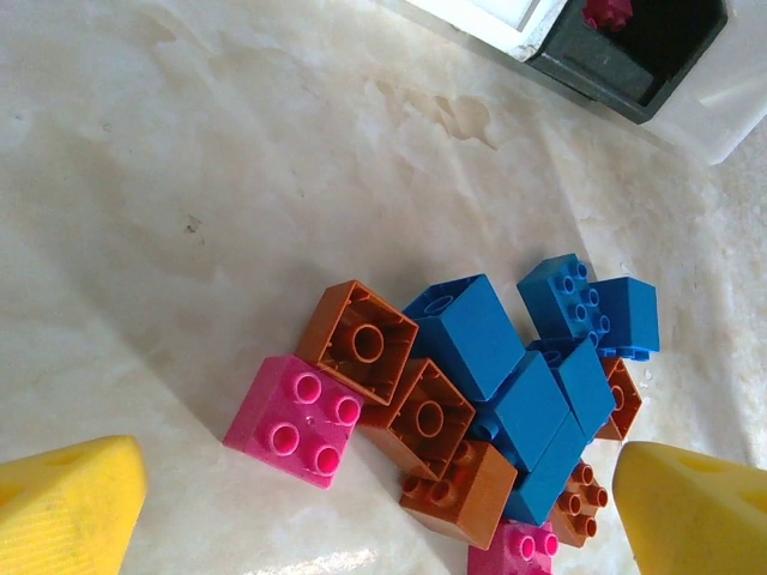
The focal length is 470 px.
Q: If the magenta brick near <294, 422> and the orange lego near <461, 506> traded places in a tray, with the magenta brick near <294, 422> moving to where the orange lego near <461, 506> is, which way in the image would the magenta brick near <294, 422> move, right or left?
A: right
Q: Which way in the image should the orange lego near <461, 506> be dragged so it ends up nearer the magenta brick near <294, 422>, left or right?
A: left
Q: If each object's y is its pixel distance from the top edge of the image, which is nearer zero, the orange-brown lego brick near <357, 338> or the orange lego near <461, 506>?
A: the orange-brown lego brick
